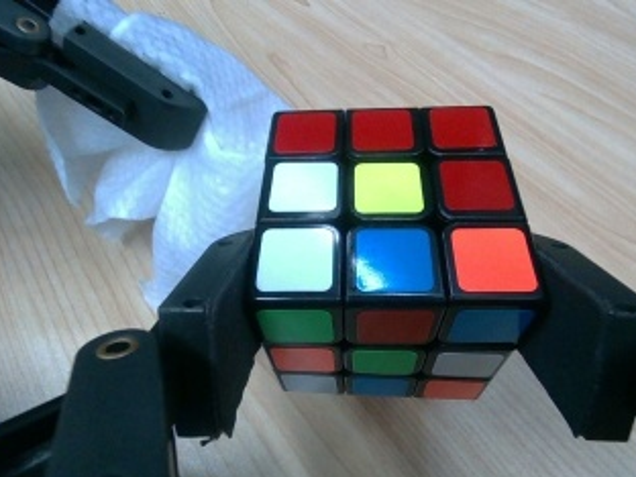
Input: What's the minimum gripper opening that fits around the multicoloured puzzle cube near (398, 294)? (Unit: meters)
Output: 0.047 meters
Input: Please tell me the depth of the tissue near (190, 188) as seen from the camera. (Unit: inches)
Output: 5.6 inches
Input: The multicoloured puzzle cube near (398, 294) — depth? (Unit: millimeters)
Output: 71 millimeters
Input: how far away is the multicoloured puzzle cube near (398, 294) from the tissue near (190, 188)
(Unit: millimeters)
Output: 94 millimeters
